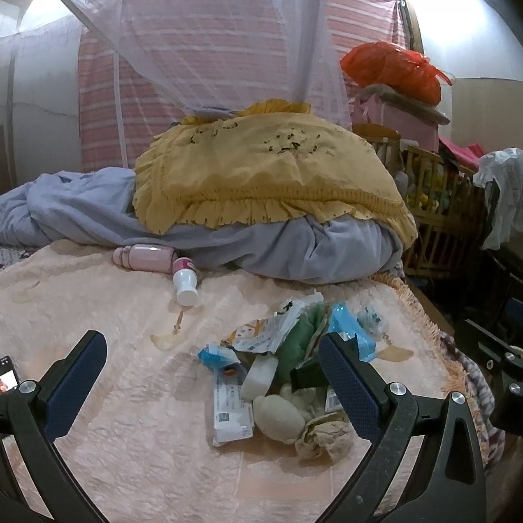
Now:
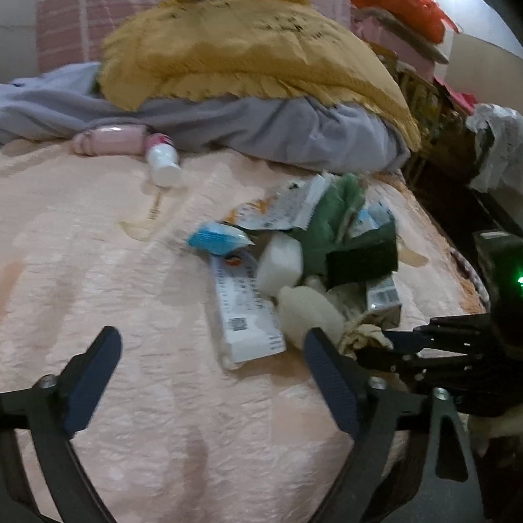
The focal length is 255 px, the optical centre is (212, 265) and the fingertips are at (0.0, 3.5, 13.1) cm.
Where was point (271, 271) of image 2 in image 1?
[249, 385]
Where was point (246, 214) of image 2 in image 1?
[242, 336]
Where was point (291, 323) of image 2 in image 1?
[261, 420]
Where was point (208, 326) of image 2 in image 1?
[205, 417]
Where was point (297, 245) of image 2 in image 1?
[274, 363]
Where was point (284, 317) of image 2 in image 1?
[256, 416]
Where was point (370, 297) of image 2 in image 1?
[327, 400]
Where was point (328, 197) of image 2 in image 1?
[300, 324]
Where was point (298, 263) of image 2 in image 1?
[270, 379]
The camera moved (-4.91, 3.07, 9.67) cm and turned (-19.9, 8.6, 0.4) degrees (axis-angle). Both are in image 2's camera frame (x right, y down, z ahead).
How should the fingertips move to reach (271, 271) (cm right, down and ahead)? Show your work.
Match in image 1: (249, 385)
Lens distortion: noticeable, but triangulation still works here
Corrected for the turn = (249, 385) rotated by (19.9, -8.6, -0.4) degrees = (209, 288)
Parallax in x = 209 - 271 = -62 px
Pixels from centre = 209 - 212 = -3 px
Depth = (focal length × move right - pixels from centre × move ahead) / parallax = (255 × (-4.91) - (-3) × 9.67) / (-62) = (-1252.05 - (-29.01)) / (-62) = -1223.04 / (-62) = 19.7 cm
Right of the camera = (x - centre x) × depth / focal length = (271 - 212) × 19.7 / 255 = 4.6 cm
Down from the camera = (y - centre y) × depth / focal length = (271 - 265) × 19.7 / 255 = 0.5 cm
From the fingertips = (right, down, depth) - fingertips = (4.6, 0.5, 19.7) - (0.0, 3.5, 13.1) = (4.6, -3.0, 6.6) cm
Between the fingers? no
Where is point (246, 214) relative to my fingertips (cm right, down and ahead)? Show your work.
Match in image 1: (242, 336)
Lens distortion: small
Corrected for the turn = (242, 336) rotated by (19.9, -8.6, -0.4) degrees = (203, 245)
Parallax in x = 203 - 246 = -43 px
Pixels from centre = 203 - 212 = -9 px
Depth = (focal length × move right - pixels from centre × move ahead) / parallax = (255 × (-4.91) - (-9) × 9.67) / (-43) = (-1252.05 - (-87.03)) / (-43) = -1165.02 / (-43) = 27.1 cm
Right of the camera = (x - centre x) × depth / focal length = (246 - 212) × 27.1 / 255 = 3.6 cm
Down from the camera = (y - centre y) × depth / focal length = (214 - 265) × 27.1 / 255 = -5.4 cm
From the fingertips = (right, down, depth) - fingertips = (3.6, -5.4, 27.1) - (0.0, 3.5, 13.1) = (3.6, -8.9, 14.0) cm
Between the fingers? no
